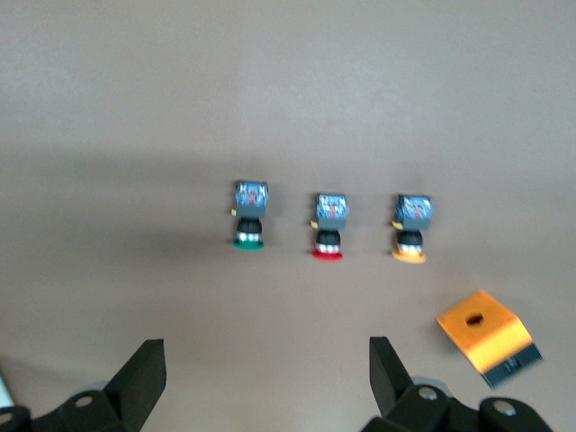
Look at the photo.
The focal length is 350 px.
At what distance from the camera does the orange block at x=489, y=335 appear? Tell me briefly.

Around 393 millimetres.

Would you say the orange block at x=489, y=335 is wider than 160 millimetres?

no

